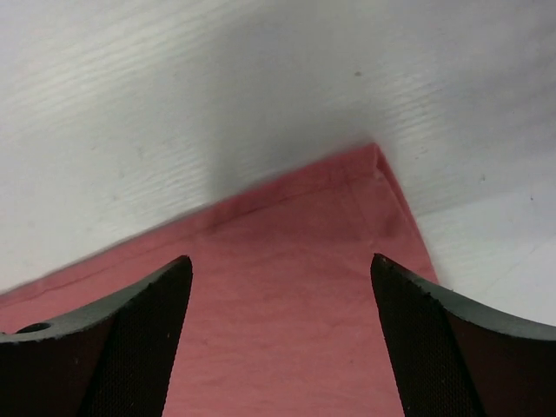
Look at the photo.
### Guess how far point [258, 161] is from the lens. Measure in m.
Maybe 0.142 m.

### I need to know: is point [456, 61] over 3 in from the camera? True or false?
true

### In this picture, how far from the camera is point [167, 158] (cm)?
Close to 14.2 cm.

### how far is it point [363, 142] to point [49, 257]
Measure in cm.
roughly 16.8 cm

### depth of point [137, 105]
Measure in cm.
Around 12.9 cm.

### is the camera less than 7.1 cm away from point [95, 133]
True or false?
false

